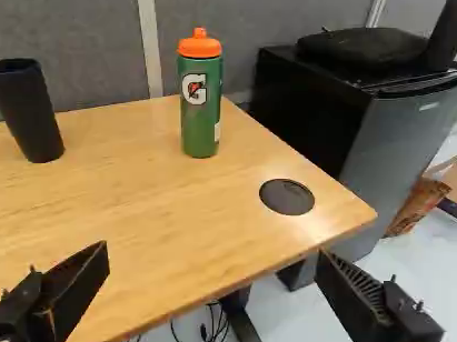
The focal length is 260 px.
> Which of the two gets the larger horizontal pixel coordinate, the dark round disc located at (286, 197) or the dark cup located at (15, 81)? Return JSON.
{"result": "the dark round disc"}
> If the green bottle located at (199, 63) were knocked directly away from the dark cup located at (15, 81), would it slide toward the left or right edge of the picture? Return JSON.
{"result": "right"}
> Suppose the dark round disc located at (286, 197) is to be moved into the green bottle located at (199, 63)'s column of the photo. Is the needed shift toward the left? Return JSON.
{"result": "yes"}
